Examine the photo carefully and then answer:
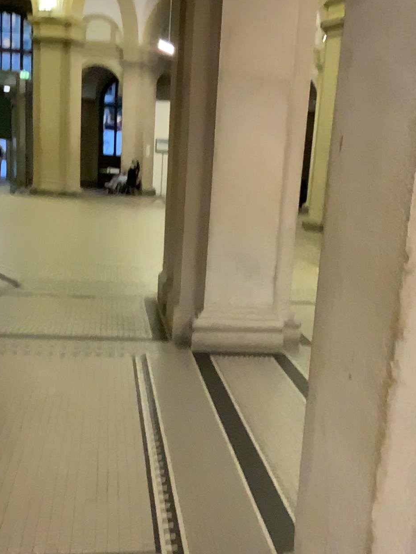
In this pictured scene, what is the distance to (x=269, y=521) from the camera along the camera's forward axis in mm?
2806

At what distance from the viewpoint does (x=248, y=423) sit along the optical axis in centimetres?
389

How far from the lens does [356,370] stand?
1.58m

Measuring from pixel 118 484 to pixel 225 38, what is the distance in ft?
10.7

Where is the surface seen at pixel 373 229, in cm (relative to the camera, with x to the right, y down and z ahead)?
(35, -10, 152)

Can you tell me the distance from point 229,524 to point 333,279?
1.41m

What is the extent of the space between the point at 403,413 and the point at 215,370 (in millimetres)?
3479

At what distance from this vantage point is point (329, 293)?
1.78 meters

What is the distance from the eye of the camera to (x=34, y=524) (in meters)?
2.66

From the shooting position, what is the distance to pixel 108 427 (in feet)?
12.1

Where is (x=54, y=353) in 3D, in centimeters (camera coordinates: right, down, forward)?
(-106, 53, 495)

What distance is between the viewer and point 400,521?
1458mm

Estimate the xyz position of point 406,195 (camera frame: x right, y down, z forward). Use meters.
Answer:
(0.38, -0.15, 1.35)

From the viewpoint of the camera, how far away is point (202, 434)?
3.69 m

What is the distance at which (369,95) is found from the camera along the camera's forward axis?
1572 mm
